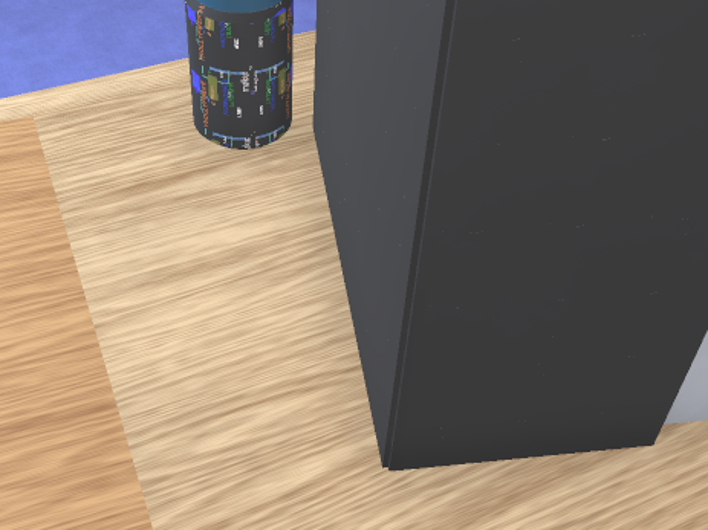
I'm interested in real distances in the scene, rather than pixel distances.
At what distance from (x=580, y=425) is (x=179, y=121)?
16.70 inches

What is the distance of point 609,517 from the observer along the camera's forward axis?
1.894ft

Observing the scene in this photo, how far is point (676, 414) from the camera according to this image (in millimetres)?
615

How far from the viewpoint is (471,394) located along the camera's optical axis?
1.802 ft

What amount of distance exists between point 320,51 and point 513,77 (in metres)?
0.368

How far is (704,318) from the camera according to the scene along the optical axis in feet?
1.747

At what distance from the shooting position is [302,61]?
2.946ft

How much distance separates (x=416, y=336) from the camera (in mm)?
507

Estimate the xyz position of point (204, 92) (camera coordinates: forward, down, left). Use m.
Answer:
(0.769, -0.133, 0.115)

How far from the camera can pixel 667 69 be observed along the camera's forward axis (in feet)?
1.348

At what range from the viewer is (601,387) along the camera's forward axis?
563mm

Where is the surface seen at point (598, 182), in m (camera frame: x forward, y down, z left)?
(0.450, -0.037, -0.111)

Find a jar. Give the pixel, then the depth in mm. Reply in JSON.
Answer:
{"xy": [240, 46], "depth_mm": 730}
